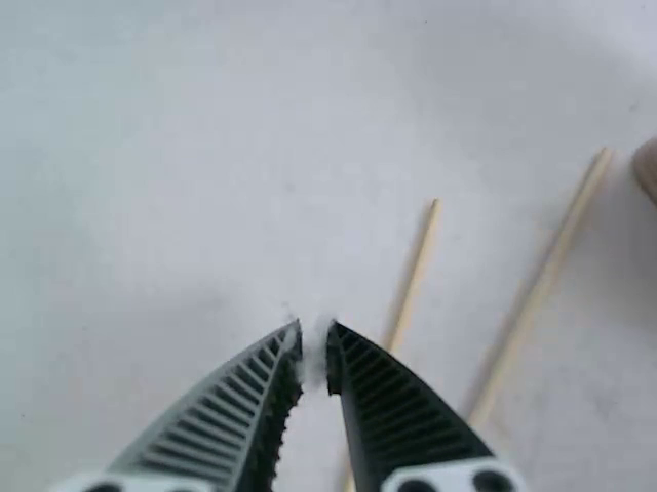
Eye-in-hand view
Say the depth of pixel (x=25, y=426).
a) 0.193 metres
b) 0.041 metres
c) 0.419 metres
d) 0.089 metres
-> a)
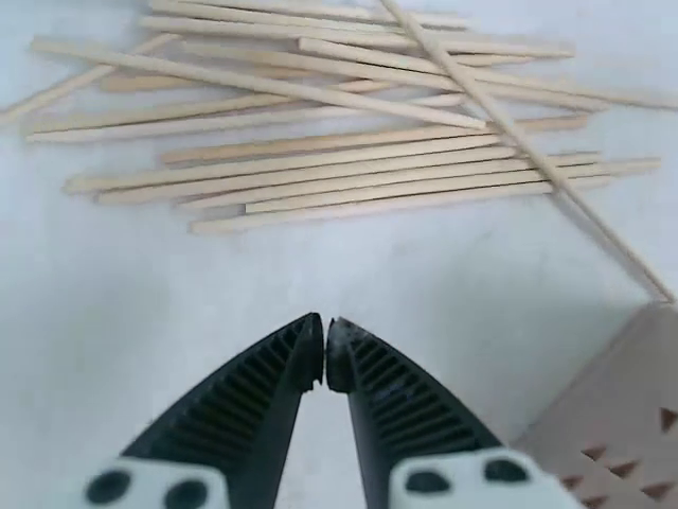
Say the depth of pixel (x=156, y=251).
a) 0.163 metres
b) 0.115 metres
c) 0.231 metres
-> c)
